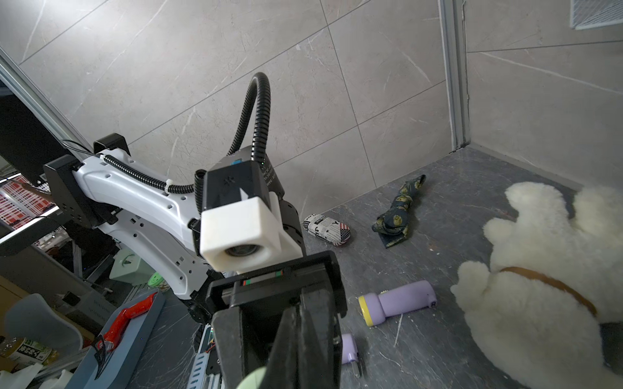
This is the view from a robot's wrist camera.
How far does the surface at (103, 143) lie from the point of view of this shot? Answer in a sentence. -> The z-distance from the camera to the surface at (103, 143) is 12.4 in.
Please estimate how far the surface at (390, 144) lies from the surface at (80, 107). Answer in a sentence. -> The vector from the surface at (390, 144) to the surface at (80, 107) has a length of 34.7 in.
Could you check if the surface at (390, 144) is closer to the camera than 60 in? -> Yes
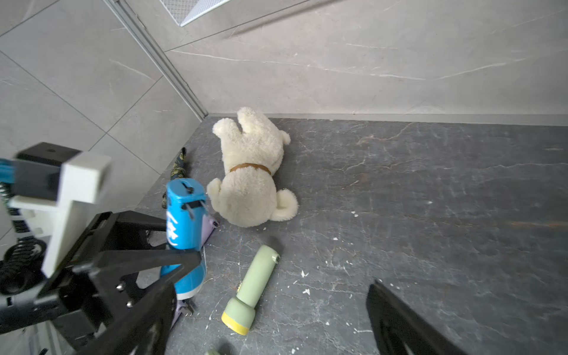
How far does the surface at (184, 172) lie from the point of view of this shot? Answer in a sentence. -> The z-distance from the camera to the surface at (184, 172) is 24.1 in.
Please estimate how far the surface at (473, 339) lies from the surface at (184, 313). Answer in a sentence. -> The vector from the surface at (473, 339) to the surface at (184, 313) has a length of 16.0 in.
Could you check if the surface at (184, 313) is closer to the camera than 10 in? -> No
